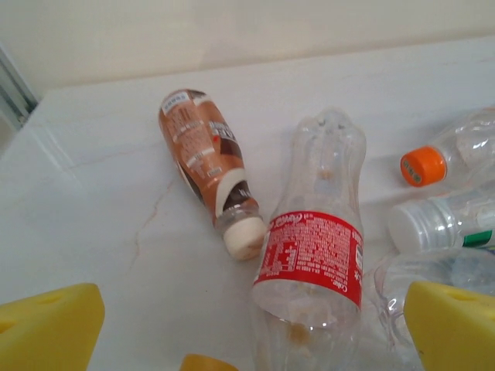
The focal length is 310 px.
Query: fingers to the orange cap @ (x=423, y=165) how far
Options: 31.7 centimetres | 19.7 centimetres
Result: 19.7 centimetres
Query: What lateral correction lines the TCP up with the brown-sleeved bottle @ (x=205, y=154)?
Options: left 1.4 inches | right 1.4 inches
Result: left 1.4 inches
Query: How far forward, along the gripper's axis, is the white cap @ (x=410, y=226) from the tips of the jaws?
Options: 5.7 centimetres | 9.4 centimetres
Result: 9.4 centimetres
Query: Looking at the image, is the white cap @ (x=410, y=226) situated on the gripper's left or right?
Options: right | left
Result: right
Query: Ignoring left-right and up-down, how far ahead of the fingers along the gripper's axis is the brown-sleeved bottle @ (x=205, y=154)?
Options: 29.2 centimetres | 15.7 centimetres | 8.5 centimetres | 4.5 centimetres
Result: 15.7 centimetres
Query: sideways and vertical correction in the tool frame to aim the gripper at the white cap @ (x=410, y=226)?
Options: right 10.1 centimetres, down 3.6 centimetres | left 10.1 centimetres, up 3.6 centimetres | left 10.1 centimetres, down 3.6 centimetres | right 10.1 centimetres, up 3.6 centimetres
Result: right 10.1 centimetres, down 3.6 centimetres
